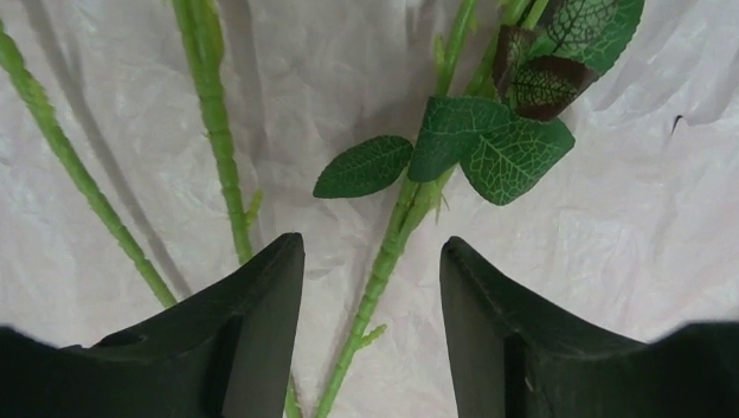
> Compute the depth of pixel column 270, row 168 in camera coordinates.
Roughly 6.4 in.
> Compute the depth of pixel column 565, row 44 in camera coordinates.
Roughly 5.1 in.
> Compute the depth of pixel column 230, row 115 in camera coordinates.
Roughly 6.1 in.
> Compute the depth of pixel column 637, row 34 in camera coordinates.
Roughly 5.5 in.
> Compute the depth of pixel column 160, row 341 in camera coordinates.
Roughly 2.9 in.
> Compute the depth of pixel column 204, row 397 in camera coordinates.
Roughly 2.6 in.
